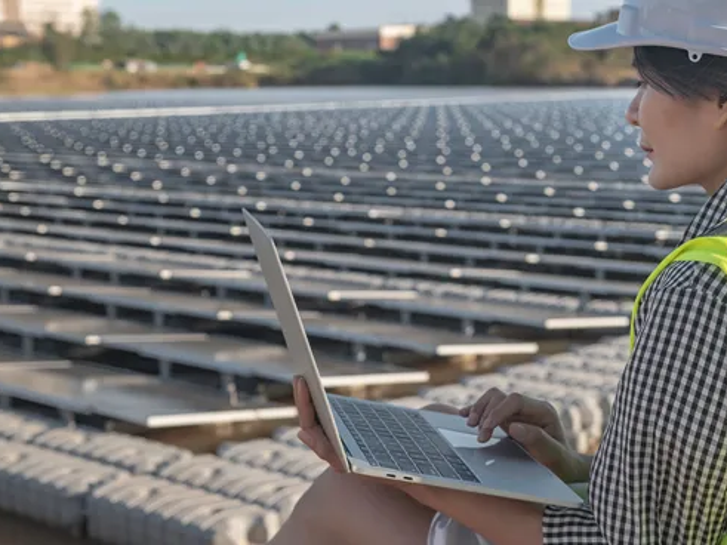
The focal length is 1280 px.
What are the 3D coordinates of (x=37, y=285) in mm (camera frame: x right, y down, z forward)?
(-1945, 75, 7687)

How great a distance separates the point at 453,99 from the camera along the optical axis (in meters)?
43.9

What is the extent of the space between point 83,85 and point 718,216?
63836mm

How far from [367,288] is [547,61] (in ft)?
203

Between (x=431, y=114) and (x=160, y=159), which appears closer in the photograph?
(x=160, y=159)

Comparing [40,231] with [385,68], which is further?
[385,68]

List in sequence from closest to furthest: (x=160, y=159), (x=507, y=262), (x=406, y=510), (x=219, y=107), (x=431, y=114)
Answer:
(x=406, y=510) → (x=507, y=262) → (x=160, y=159) → (x=431, y=114) → (x=219, y=107)

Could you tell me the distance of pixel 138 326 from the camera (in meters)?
6.96

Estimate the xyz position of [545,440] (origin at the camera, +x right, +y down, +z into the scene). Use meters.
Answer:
(0.29, 0.26, 2.01)

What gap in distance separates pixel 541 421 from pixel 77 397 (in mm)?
3473

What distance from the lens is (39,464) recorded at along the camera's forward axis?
414cm

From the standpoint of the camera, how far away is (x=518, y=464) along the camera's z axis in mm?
1888

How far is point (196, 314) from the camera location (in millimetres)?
6976

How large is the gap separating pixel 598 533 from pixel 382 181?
42.8ft

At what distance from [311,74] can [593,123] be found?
159ft

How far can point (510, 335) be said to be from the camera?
23.7 ft

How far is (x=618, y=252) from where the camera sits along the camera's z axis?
952cm

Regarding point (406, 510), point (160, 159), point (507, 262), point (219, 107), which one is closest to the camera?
point (406, 510)

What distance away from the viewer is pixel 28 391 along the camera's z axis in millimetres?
5335

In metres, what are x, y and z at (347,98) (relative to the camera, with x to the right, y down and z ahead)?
(-0.61, -6.50, 47.97)

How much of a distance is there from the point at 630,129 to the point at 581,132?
4.74 ft

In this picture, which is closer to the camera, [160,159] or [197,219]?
[197,219]

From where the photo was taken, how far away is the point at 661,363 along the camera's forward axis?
145 centimetres
